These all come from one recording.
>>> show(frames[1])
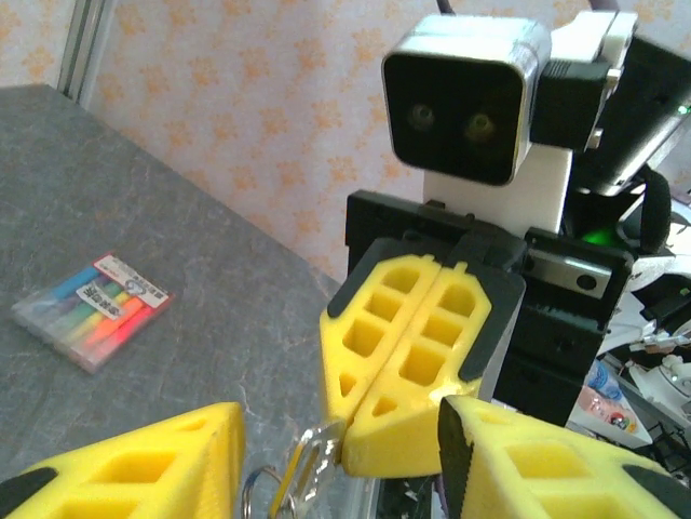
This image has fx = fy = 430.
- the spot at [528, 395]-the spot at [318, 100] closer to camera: spot at [528, 395]
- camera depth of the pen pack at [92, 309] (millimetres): 438
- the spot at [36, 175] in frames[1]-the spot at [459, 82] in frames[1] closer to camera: spot at [459, 82] in frames[1]
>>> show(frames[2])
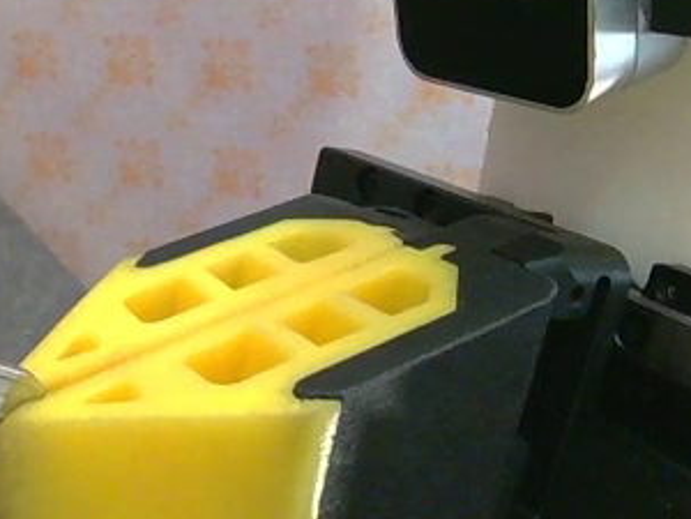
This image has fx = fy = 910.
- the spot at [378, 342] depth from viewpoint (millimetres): 108
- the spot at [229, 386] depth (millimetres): 102
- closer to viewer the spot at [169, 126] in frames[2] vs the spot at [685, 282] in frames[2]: spot at [685, 282] in frames[2]
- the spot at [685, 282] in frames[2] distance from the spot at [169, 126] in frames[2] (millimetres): 710
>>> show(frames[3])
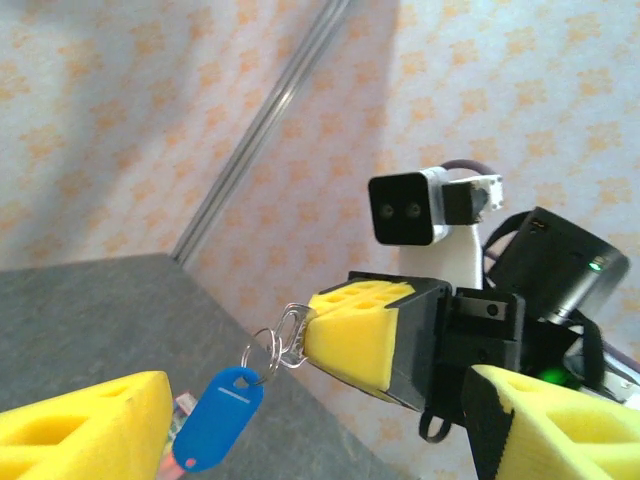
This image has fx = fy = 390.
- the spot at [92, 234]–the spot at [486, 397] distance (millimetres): 772
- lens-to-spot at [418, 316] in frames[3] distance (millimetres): 176
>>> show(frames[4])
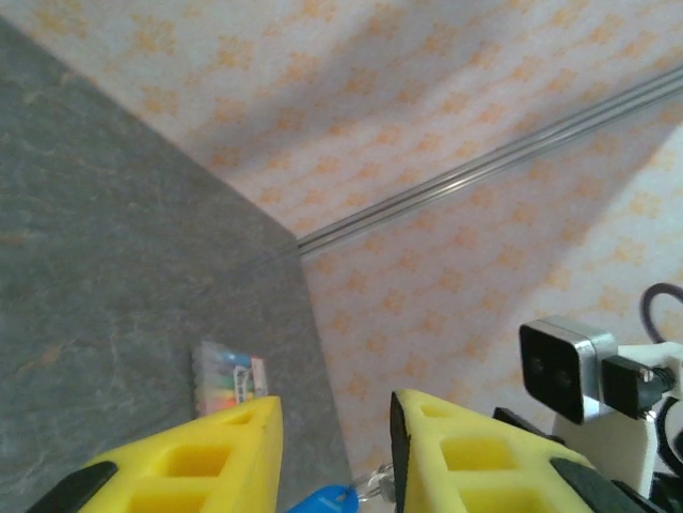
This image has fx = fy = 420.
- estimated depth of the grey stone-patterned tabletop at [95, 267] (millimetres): 404
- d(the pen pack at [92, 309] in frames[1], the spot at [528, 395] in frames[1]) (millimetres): 431
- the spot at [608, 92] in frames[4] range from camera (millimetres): 786
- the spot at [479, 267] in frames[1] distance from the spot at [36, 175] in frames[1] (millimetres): 620
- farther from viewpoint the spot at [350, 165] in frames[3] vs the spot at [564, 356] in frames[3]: spot at [350, 165] in frames[3]
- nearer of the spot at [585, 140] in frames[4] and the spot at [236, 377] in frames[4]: spot at [236, 377] in frames[4]
